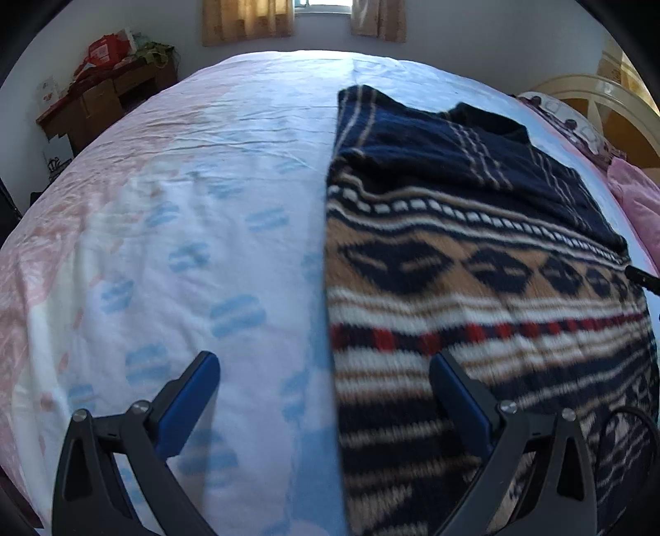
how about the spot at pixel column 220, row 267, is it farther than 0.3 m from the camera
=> no
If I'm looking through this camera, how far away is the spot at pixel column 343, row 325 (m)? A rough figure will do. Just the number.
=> 0.10
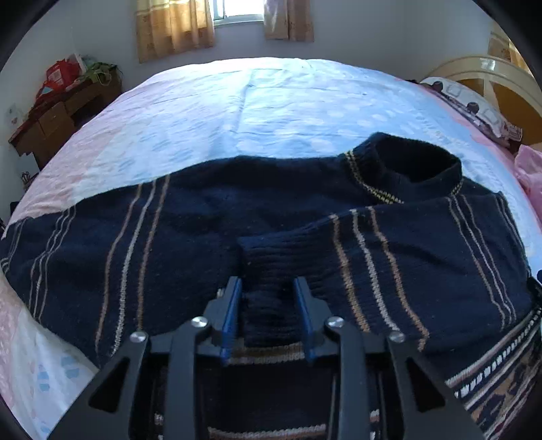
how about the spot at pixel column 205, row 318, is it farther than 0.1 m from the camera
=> no
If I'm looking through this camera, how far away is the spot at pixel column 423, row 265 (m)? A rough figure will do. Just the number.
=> 0.11
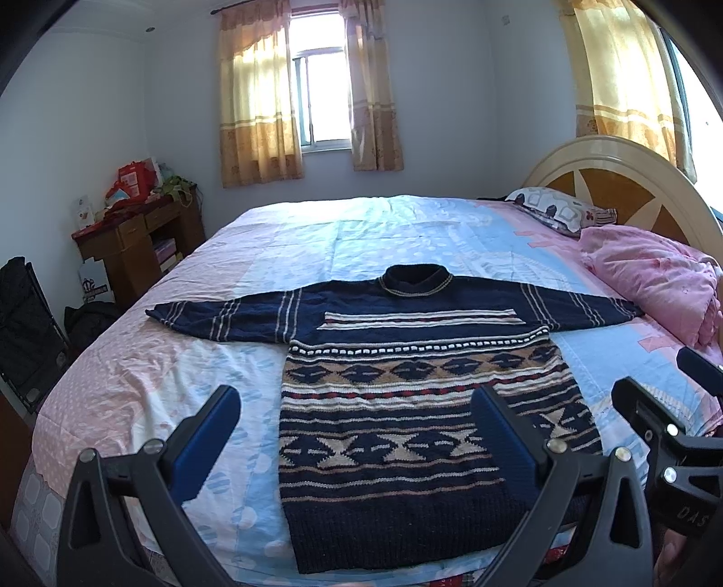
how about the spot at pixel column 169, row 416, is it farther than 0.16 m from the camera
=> yes
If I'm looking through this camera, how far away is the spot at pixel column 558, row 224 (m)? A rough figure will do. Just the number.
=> 0.91
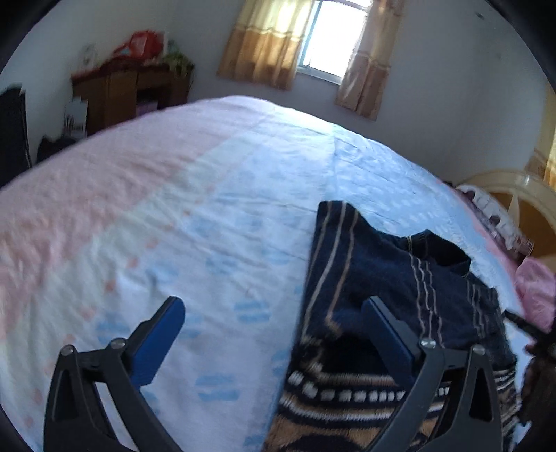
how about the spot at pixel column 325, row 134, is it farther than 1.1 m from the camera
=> no
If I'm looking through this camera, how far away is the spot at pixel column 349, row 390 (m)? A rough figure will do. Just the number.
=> 0.12
